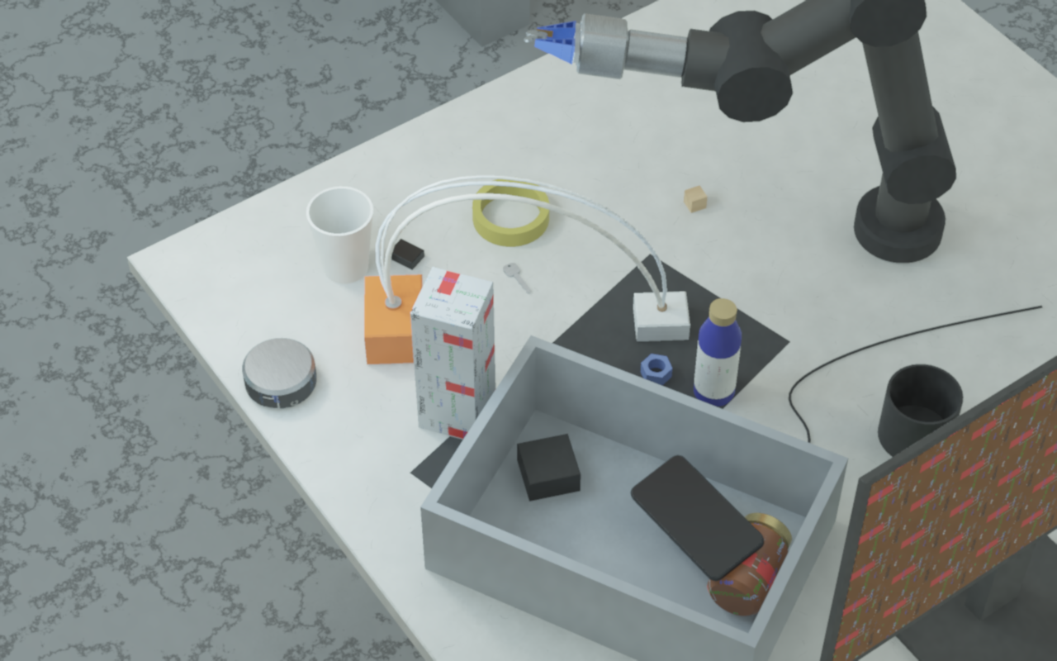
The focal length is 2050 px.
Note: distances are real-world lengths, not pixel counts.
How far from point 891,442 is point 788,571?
0.960 feet

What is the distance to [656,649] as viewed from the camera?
213.8 centimetres

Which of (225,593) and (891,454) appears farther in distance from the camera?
(225,593)

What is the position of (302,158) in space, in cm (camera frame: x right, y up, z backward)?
(-40.6, 31.0, -368.8)

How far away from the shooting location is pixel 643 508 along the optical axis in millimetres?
2228

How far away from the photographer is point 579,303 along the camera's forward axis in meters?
2.486

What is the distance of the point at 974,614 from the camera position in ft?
7.203

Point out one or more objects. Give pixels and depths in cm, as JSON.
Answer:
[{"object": "jar", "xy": [755, 571], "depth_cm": 217.0}]

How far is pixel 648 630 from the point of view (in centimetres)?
211.7

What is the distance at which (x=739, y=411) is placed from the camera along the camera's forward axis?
2.383 metres

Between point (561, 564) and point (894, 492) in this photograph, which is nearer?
point (894, 492)

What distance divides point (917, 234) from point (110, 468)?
1.405 metres

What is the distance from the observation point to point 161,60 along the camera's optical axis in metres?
3.848

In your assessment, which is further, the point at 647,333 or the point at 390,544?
the point at 647,333

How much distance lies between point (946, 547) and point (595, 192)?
0.818 metres

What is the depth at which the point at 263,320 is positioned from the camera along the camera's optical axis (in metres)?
2.470

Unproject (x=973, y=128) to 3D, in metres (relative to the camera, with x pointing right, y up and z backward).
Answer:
(0.580, 0.263, -2.674)

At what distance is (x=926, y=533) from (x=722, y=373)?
19.20 inches
